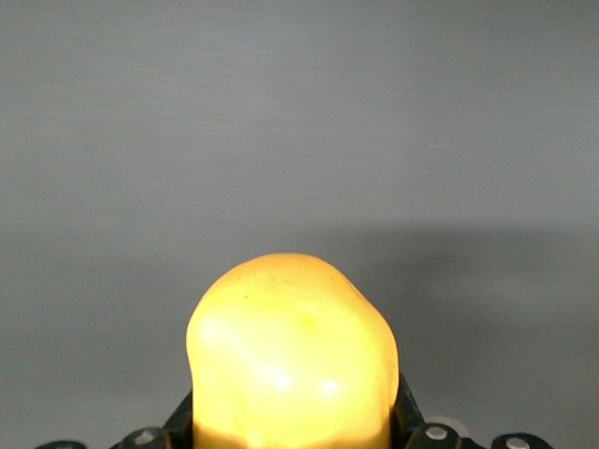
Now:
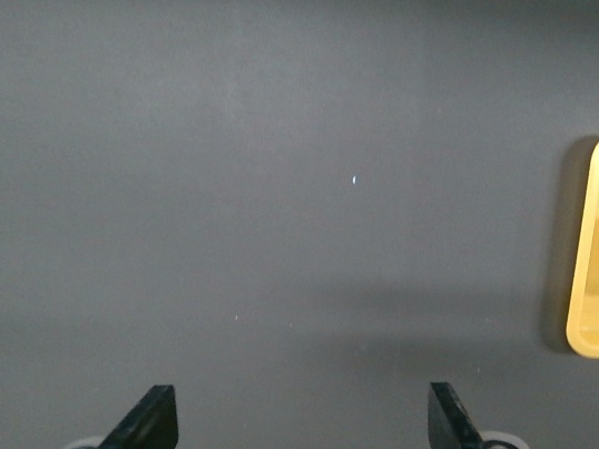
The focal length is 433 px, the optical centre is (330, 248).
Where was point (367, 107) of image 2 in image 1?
[312, 143]
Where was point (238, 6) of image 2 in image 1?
out of view
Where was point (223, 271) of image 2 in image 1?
[85, 430]
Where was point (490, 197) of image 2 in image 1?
[543, 294]
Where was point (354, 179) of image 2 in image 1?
hidden
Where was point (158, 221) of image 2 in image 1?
out of view
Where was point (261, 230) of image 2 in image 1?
[141, 363]
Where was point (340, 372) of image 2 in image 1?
out of view
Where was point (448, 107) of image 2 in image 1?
[462, 136]
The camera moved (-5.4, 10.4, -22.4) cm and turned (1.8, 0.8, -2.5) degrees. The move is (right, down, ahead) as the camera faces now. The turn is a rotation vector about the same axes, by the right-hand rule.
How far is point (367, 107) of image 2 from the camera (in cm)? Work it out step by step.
Match in image 1: (312, 143)
Lens distortion: small
Corrected for the turn = (312, 143) rotated by (-1.8, -0.8, 2.5) degrees = (310, 156)
Disparity in x = 310 - 367 = -57 px
Pixels from centre = 310 - 330 = -20 px
Depth = (focal length × move right - pixels from centre × move ahead) / disparity = (433 × (-5.4) - (-20) × (-22.4)) / (-57) = (-2338.2 - 448) / (-57) = -2786.2 / (-57) = 48.9 cm
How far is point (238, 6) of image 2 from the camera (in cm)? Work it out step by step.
Match in image 1: out of view, so can't triangulate
Depth ≈ 47.1 cm
